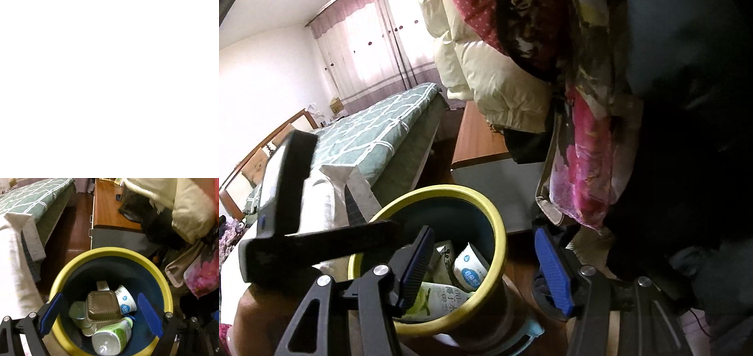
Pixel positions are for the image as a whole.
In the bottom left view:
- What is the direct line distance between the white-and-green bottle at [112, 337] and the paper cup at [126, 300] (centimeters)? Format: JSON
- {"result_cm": 13.4}
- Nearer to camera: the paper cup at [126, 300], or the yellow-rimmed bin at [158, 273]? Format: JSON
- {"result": "yellow-rimmed bin"}
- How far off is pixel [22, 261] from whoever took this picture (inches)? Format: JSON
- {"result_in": 5.8}
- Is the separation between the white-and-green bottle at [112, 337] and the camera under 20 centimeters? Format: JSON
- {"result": true}
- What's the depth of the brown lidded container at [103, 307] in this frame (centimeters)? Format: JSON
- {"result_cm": 20.3}
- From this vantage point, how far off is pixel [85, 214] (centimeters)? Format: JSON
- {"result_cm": 159.1}
